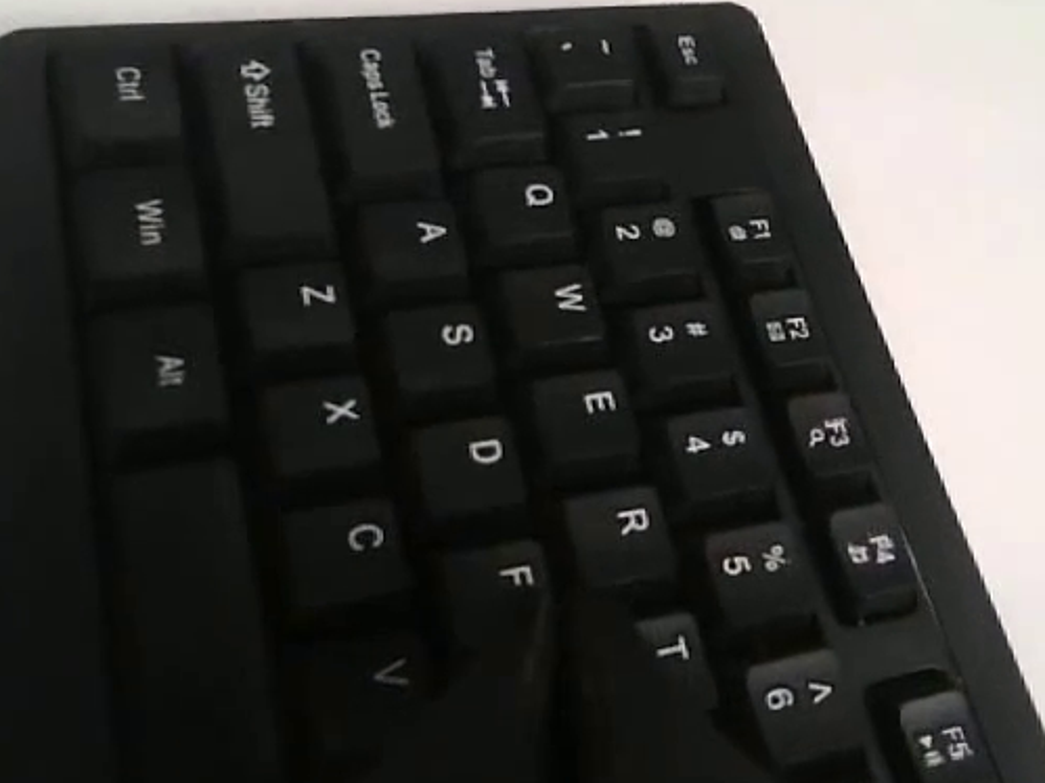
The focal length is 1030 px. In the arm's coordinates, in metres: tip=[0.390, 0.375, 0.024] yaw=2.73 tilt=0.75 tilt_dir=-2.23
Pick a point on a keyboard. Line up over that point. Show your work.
Keyboard: at (369, 333)
Going straight down, the gripper lands at: (528, 734)
Gap right in the picture ~ -0.024 m
Gap up in the picture ~ 0.057 m
Picture right, in the arm's axes = (cos(yaw), sin(yaw)) = (cos(2.73), sin(2.73)) = (-0.916, 0.400)
Picture up, in the arm's axes = (-sin(yaw), cos(yaw)) = (-0.400, -0.916)
Move = gap right * picture right + gap up * picture up = -0.024 * (-0.916, 0.400) + 0.057 * (-0.400, -0.916) = (-0.001, -0.062) m
New position = tip + move = (0.390, 0.375) + (-0.001, -0.062) = (0.389, 0.313) m
Distance to move = sqrt((-0.001)**2 + (-0.062)**2) = 0.062 m
Already lined up (within 0.02 m)? 0.062 >= 0.02, so no
